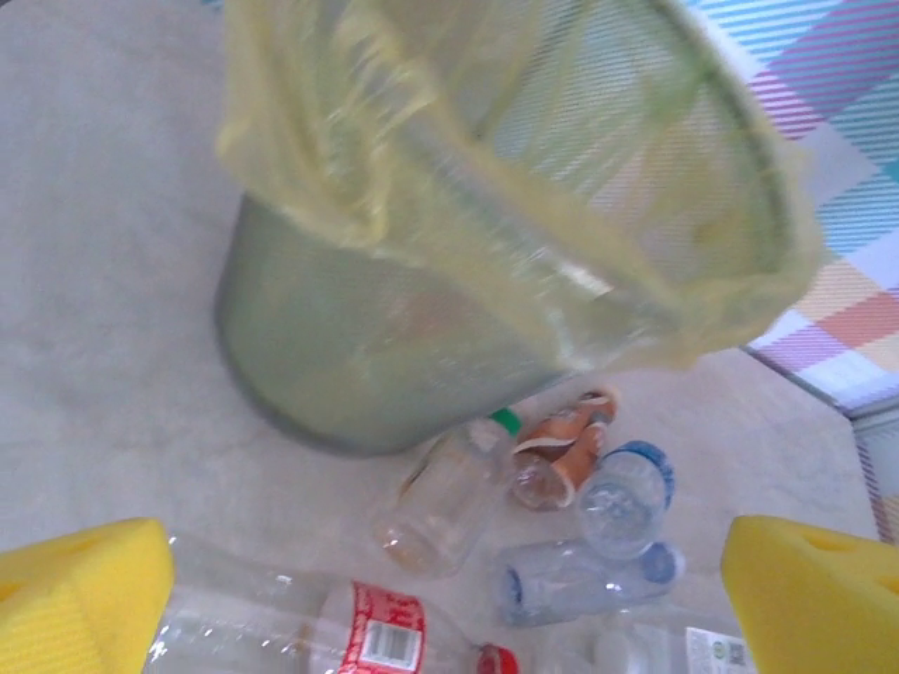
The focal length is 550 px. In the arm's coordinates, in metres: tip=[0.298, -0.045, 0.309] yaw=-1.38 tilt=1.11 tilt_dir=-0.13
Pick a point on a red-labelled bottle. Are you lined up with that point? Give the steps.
Red-labelled bottle: pixel (364, 626)
Spot straight below the gripper: (169, 642)
Gap right in the image: about 0.088 m
Gap up in the image: about 0.006 m
Image right, in the arm's axes = (cos(yaw), sin(yaw)) = (cos(-1.38), sin(-1.38)) = (0.190, -0.982)
Image up, in the arm's axes = (-sin(yaw), cos(yaw)) = (0.982, 0.190)
Move = gap right * image right + gap up * image up = 0.088 * (0.190, -0.982) + 0.006 * (0.982, 0.190) = (0.023, -0.085) m
Goal = tip + move = (0.298, -0.045) + (0.023, -0.085) = (0.321, -0.130) m
Distance to move = sqrt(0.023^2 + (-0.085)^2) = 0.088 m
Lined up (within 0.02 m)? 0.088 >= 0.02, so no
